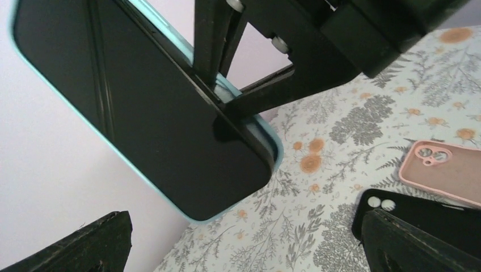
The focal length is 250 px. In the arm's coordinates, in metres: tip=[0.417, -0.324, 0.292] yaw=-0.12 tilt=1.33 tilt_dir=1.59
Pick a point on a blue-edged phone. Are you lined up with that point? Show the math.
Blue-edged phone: at (101, 46)
Where the gripper would land if lowered straight down: below the picture
Gap right in the picture ≈ -0.035 m
Gap up in the picture ≈ 0.063 m
Picture right, in the arm's axes = (cos(yaw), sin(yaw)) = (cos(-0.12), sin(-0.12)) = (0.993, -0.120)
Picture up, in the arm's axes = (-sin(yaw), cos(yaw)) = (0.120, 0.993)
Move = gap right × picture right + gap up × picture up = -0.035 × (0.993, -0.120) + 0.063 × (0.120, 0.993) = (-0.027, 0.067) m
New position = tip + move = (0.417, -0.324) + (-0.027, 0.067) = (0.390, -0.257) m
Distance to move = √((-0.027)² + 0.067²) = 0.072 m
Lined up (within 0.02 m)? 0.072 ≥ 0.02, so no
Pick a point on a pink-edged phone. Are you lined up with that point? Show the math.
Pink-edged phone: at (439, 169)
Where the gripper would land if lowered straight down: below the picture
Gap right in the picture ≈ 0.143 m
Gap up in the picture ≈ 0.167 m
Picture right, in the arm's axes = (cos(yaw), sin(yaw)) = (cos(-0.12), sin(-0.12)) = (0.993, -0.120)
Picture up, in the arm's axes = (-sin(yaw), cos(yaw)) = (0.120, 0.993)
Move = gap right × picture right + gap up × picture up = 0.143 × (0.993, -0.120) + 0.167 × (0.120, 0.993) = (0.162, 0.149) m
New position = tip + move = (0.417, -0.324) + (0.162, 0.149) = (0.579, -0.175) m
Distance to move = √(0.162² + 0.149²) = 0.220 m
Lined up (within 0.02 m)? 0.220 ≥ 0.02, so no
